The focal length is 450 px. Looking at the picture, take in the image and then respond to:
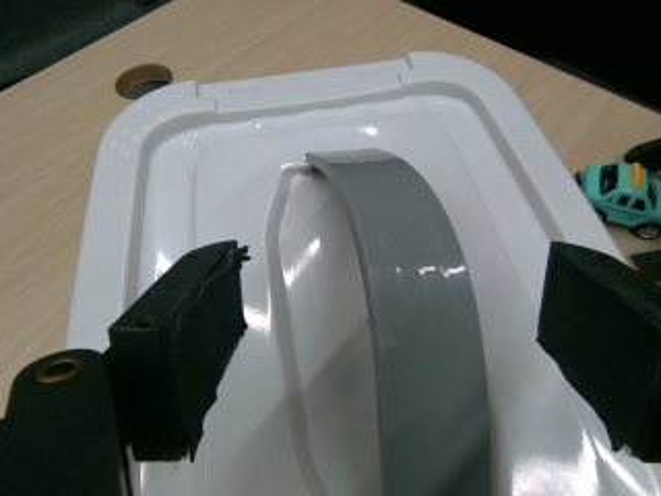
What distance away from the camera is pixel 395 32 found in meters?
0.435

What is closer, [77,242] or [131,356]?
[131,356]

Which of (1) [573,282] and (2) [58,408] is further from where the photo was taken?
(1) [573,282]

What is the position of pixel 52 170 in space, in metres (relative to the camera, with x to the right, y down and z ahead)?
(-0.210, -0.059, 0.351)

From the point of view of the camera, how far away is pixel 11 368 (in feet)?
0.880

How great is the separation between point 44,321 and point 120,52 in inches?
10.67

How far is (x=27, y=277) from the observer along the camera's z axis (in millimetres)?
301

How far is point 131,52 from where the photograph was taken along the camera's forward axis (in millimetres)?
429

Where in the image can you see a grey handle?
(414, 290)

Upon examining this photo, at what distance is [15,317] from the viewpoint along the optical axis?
0.286 m

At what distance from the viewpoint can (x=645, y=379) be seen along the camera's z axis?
6.7cm

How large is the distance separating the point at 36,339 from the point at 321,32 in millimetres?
353

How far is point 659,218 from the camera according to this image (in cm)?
28.0

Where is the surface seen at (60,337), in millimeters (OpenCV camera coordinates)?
(-161, 54, 277)

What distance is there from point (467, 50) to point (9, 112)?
0.407 m

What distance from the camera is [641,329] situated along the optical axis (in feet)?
0.222

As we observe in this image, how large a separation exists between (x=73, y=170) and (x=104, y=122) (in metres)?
0.053

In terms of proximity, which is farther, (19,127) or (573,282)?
(19,127)
